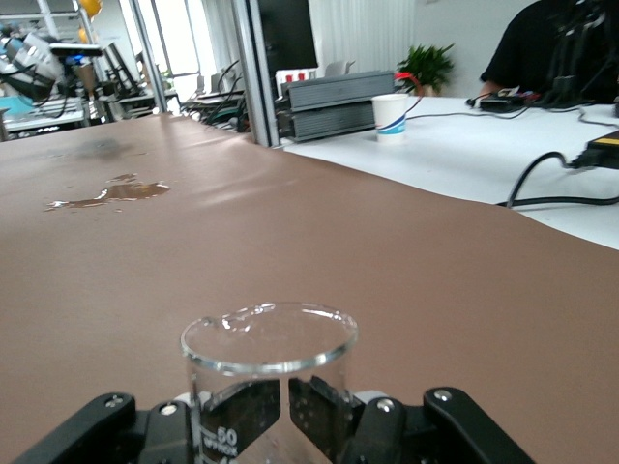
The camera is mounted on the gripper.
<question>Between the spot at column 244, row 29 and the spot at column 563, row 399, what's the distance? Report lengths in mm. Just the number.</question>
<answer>673</answer>
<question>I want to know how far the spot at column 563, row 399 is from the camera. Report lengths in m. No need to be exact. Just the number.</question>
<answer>0.18</answer>
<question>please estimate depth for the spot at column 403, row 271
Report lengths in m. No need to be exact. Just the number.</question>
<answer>0.30</answer>
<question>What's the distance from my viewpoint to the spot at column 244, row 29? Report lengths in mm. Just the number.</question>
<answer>638</answer>
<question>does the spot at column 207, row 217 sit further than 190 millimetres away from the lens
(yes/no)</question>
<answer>yes</answer>
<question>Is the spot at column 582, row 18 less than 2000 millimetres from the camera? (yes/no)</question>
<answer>yes</answer>
